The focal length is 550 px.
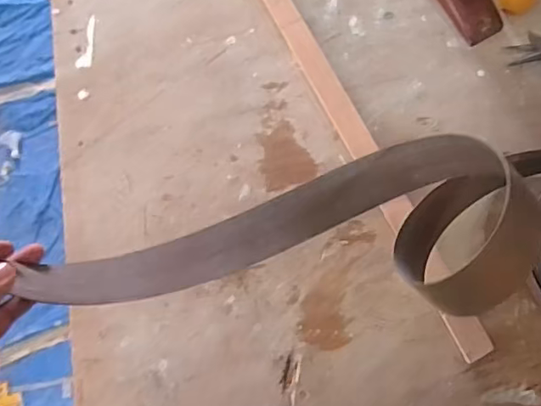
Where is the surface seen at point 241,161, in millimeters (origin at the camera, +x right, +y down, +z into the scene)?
(-28, -48, 638)

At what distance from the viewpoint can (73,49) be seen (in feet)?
2.350

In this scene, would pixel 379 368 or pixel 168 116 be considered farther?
pixel 168 116

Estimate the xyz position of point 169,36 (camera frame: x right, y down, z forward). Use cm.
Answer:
(-11.8, -20.6, 69.6)

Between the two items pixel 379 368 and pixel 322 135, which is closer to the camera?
pixel 379 368

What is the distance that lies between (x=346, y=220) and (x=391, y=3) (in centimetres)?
28.0

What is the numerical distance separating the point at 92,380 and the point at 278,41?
1.365 feet

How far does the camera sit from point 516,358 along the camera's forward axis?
1.714 ft

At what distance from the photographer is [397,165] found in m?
0.537

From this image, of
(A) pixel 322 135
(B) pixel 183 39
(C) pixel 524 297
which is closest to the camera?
(C) pixel 524 297

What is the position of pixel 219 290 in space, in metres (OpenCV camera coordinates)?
(-0.048, 0.091, 0.610)

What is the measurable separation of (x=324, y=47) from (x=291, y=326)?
1.049 feet

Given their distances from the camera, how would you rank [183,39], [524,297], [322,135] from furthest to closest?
[183,39] > [322,135] > [524,297]

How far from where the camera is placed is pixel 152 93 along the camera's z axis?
684mm

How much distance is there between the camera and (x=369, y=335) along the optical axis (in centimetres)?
56.4

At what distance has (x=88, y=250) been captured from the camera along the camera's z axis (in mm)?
647

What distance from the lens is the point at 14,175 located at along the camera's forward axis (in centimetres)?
156.6

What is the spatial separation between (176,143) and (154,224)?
95mm

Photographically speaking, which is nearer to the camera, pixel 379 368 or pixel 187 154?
pixel 379 368

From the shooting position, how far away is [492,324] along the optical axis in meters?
0.534

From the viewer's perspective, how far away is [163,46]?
694mm

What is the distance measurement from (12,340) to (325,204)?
1153mm

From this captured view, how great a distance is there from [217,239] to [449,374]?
264 mm
